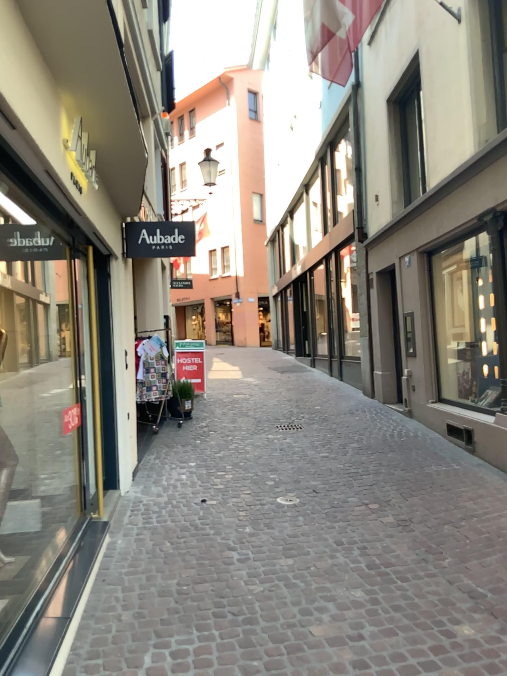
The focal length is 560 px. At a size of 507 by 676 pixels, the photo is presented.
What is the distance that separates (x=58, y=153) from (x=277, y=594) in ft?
9.11

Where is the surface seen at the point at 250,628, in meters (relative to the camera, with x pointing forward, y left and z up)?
(3.00, 0.02, -1.56)

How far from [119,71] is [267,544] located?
10.6 feet

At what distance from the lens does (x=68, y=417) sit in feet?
12.4

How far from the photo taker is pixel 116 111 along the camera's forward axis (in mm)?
3311

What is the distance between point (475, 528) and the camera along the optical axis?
433 centimetres

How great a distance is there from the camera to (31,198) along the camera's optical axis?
3.29 meters

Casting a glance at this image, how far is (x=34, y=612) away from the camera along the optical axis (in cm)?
274

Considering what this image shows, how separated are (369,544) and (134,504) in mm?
2055

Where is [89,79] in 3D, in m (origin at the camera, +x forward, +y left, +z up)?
(2.88, 0.84, 1.31)

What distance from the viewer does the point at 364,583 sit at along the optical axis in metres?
3.50

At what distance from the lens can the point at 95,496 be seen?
4402mm

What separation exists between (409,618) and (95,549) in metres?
2.14

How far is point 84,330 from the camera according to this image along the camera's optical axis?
14.7 feet

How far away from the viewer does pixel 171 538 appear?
418 cm

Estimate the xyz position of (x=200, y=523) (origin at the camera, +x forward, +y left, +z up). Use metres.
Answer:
(4.49, 0.43, -1.49)

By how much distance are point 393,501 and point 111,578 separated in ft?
8.41
